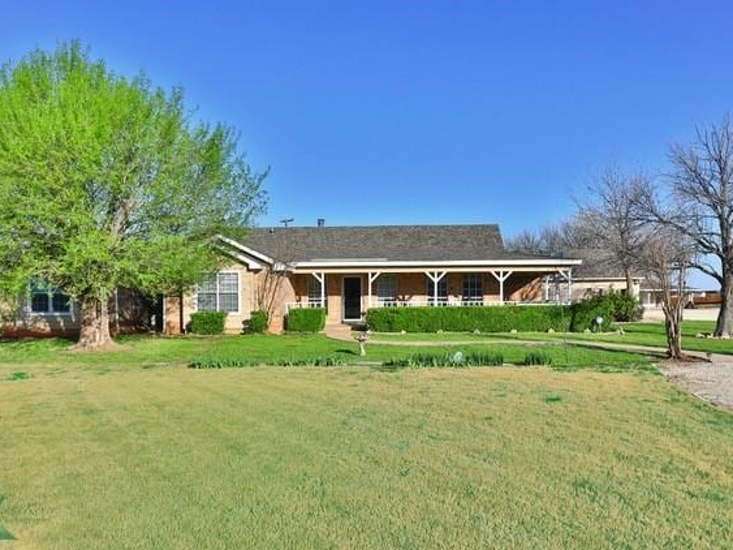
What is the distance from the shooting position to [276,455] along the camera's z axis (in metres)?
6.08

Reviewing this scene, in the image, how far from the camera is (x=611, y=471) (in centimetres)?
554

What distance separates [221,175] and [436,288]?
35.7 feet

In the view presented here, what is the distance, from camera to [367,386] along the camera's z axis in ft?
36.3

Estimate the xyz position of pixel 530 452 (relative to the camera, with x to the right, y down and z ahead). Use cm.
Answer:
(159, 173, 616)

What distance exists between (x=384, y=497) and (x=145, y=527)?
1717 mm

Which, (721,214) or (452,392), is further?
(721,214)

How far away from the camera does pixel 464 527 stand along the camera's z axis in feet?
13.8

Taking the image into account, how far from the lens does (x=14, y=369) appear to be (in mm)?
15138

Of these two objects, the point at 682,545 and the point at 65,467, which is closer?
the point at 682,545

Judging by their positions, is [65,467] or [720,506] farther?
[65,467]

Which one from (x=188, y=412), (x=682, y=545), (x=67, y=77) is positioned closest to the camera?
(x=682, y=545)

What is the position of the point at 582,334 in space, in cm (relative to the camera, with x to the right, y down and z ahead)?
(818, 224, 2399)

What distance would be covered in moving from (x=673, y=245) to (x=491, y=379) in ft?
53.0

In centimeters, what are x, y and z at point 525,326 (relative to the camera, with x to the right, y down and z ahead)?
(627, 203, 2505)

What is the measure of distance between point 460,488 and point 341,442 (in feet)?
6.08

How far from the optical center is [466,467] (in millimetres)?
5655

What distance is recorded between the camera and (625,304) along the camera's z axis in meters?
30.1

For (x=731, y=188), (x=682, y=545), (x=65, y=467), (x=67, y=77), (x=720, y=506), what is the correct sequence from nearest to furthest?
(x=682, y=545), (x=720, y=506), (x=65, y=467), (x=67, y=77), (x=731, y=188)

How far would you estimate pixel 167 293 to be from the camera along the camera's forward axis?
22742mm

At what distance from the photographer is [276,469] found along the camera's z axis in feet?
18.3

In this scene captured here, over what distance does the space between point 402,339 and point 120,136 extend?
10.8m

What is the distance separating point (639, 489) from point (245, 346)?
15767 mm
